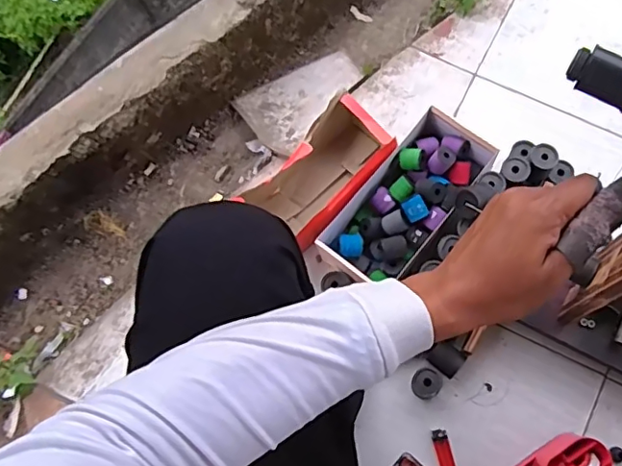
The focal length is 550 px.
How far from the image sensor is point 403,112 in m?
0.968

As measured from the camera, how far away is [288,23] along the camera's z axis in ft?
3.335

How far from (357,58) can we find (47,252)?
25.50 inches

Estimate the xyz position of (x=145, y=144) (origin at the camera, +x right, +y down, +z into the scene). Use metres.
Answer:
(-0.271, -0.146, 0.989)

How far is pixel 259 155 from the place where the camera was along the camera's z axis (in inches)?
40.26

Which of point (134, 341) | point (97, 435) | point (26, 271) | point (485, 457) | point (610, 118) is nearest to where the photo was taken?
point (97, 435)

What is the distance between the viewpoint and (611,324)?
0.737m

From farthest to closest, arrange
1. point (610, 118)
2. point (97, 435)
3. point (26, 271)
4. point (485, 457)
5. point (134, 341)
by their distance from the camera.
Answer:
point (26, 271) > point (610, 118) > point (485, 457) > point (134, 341) > point (97, 435)

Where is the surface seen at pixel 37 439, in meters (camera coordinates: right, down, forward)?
(-0.152, 0.118, 0.330)

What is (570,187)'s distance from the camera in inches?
14.50

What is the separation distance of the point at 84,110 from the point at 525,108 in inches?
28.31

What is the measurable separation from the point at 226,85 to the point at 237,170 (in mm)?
149

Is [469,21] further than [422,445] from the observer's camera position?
Yes

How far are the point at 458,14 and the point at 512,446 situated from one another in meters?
0.771

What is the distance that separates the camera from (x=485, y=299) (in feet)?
1.245

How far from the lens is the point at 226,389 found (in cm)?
36.7

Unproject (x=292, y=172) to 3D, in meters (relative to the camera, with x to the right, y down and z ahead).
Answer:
(-0.024, -0.100, 0.954)

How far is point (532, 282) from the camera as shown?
14.33 inches

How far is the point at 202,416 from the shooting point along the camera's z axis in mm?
358

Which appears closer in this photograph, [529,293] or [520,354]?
[529,293]

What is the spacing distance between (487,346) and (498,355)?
0.069ft

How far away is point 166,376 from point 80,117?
0.641 m

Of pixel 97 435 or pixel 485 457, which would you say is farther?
pixel 485 457
